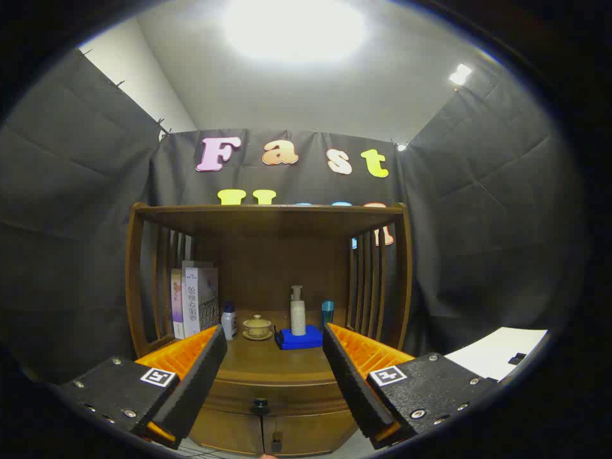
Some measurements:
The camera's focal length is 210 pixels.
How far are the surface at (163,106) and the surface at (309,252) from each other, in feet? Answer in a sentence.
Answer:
The segment joining the surface at (163,106) and the surface at (309,252) has a length of 8.2 feet.
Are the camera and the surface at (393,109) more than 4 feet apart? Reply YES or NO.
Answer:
YES.
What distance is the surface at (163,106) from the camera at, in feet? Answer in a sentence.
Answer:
In camera coordinates, the surface at (163,106) has a depth of 5.1 feet.
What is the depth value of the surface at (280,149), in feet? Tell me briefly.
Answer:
The depth of the surface at (280,149) is 4.3 feet.
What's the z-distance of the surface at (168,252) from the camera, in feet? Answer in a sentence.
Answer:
The surface at (168,252) appears at a camera distance of 1.5 feet.
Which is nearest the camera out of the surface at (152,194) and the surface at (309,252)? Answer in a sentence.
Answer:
Of the surface at (152,194) and the surface at (309,252), the one in front from the camera's view is the surface at (309,252).
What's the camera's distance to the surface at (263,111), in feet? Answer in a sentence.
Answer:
Relative to the camera, the surface at (263,111) sits at a depth of 7.9 feet.
